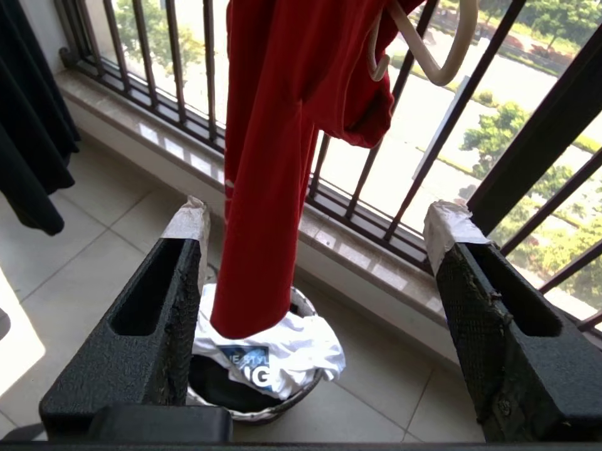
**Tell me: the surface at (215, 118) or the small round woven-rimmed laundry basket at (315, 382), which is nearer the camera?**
The small round woven-rimmed laundry basket at (315, 382).

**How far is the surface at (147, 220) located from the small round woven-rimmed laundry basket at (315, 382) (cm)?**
98.8 centimetres.

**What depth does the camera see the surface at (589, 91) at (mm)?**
694 millimetres.

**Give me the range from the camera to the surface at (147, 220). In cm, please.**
151.8 centimetres.

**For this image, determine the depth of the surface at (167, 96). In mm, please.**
1362 millimetres.

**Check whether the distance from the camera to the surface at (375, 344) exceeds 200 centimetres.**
No.

